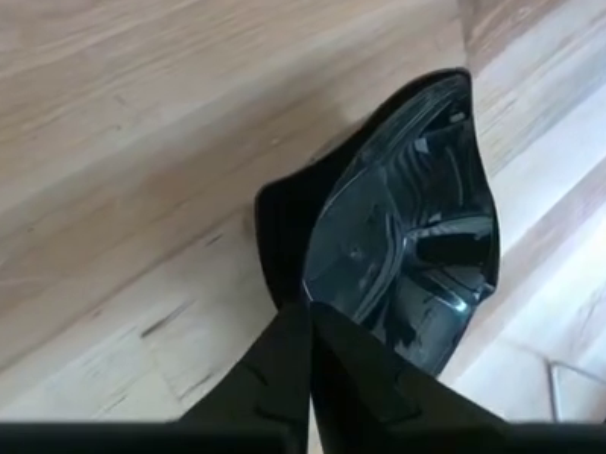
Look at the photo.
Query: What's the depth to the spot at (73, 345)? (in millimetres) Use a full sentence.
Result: The depth at the spot at (73, 345) is 127 mm.
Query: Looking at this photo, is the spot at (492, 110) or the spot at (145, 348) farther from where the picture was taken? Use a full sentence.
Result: Of the spot at (492, 110) and the spot at (145, 348), the one with the larger depth is the spot at (492, 110).
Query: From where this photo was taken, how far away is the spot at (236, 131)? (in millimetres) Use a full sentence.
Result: Measured from the camera, the spot at (236, 131) is 145 mm away.
